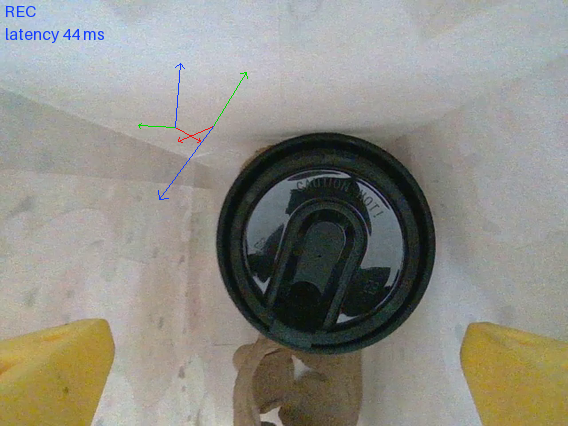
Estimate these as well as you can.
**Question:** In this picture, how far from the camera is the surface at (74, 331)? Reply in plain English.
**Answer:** In this image, the depth of the surface at (74, 331) is roughly 8.1 cm.

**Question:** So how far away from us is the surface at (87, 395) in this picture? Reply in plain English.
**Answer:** The scene depth at the surface at (87, 395) is 8.4 cm.

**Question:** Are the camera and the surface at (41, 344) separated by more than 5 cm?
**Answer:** Yes.

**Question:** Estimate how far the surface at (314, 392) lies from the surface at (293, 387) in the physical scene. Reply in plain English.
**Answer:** The 3D distance between the surface at (293, 387) and the surface at (314, 392) comes to 1.6 cm.

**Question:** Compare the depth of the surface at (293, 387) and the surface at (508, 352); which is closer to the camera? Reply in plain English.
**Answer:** In this photo, of the surface at (293, 387) and the surface at (508, 352), the one closer to the camera is the surface at (508, 352).

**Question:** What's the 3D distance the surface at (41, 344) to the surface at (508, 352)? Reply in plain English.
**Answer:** distance from the surface at (41, 344) to the surface at (508, 352) is roughly 10.2 cm

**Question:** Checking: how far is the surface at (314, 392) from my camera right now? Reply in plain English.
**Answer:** The distance between the lens and the surface at (314, 392) is 25.8 cm.

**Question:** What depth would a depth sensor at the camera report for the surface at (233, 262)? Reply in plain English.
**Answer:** The picture puts the surface at (233, 262) at a depth of 13.1 cm.

